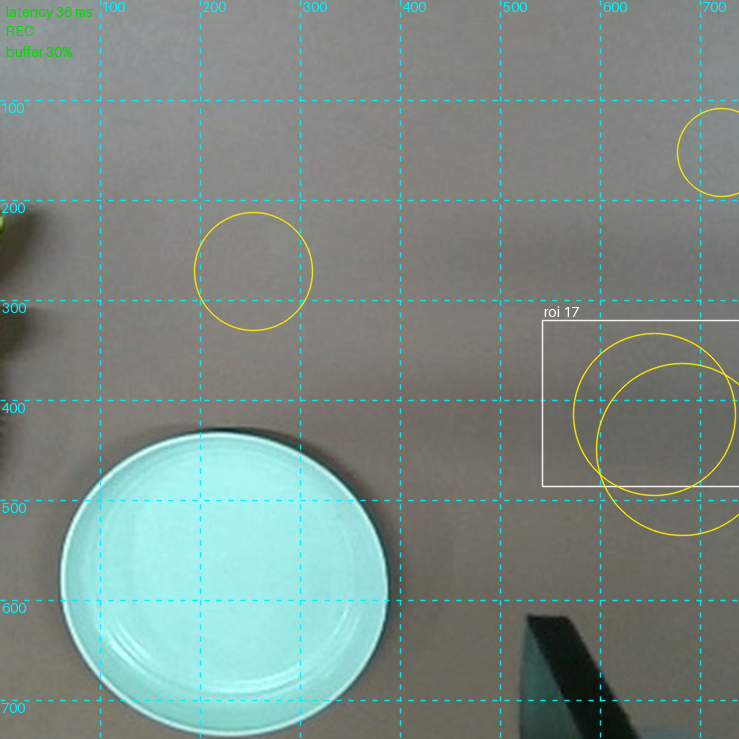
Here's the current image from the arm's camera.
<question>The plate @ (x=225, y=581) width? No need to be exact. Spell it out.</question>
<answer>Two hundred two millimetres.</answer>
